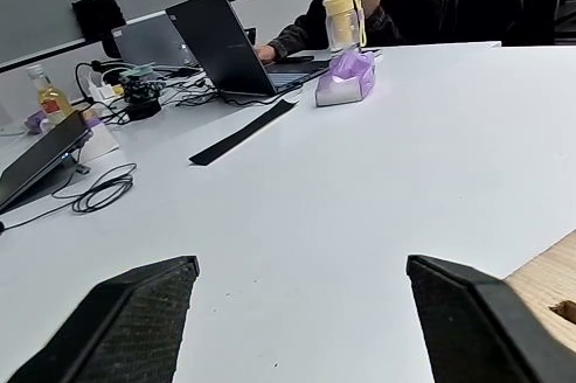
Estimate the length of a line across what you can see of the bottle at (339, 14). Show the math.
True span ≈ 8.5 cm
Endpoints: (326, 16), (363, 11)
Span in pixels = √((363 - 326)² + (16 - 11)²) = 37 px
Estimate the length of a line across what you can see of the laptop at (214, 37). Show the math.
True span ≈ 34.9 cm
Endpoints: (170, 8), (292, 88)
Span in pixels = √((292 - 170)² + (88 - 8)²) = 146 px
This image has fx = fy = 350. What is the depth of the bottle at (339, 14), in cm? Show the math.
Depth = focal length × true span / span in pixels = 350 × 8.5 / 37 = 80.4 cm
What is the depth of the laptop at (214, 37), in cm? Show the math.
Depth = focal length × true span / span in pixels = 350 × 34.9 / 146 = 83.7 cm
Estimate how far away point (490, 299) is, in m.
0.066
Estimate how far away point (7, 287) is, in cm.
42.1
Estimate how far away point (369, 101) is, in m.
0.642
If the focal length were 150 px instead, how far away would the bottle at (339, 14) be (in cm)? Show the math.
Depth = focal length × true span / span in pixels = 150 × 8.5 / 37 = 34.5 cm
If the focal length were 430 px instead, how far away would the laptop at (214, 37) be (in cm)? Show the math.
Depth = focal length × true span / span in pixels = 430 × 34.9 / 146 = 102.8 cm
